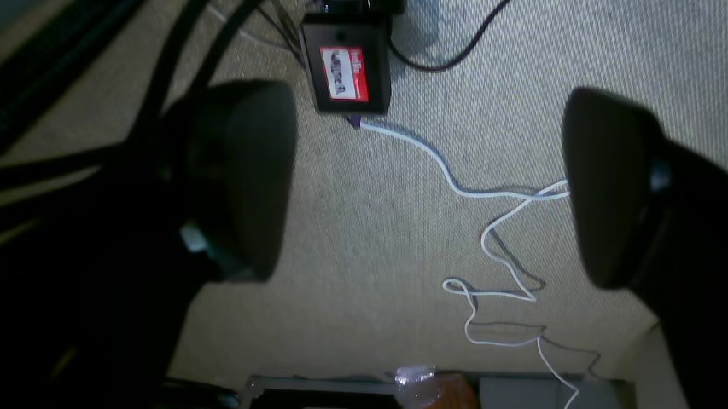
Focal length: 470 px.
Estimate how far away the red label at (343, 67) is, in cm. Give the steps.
Physical size ≈ 6.3 cm
Opposite edges: (341, 46), (348, 100)
Apparent size = √((348 - 341)² + (100 - 46)²) = 54 px
Distance = focal length · physical size / apparent size = 470 · 6.3 / 54 = 54.8 cm
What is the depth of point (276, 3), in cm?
51.0
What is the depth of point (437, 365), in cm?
106.9
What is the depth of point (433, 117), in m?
0.600
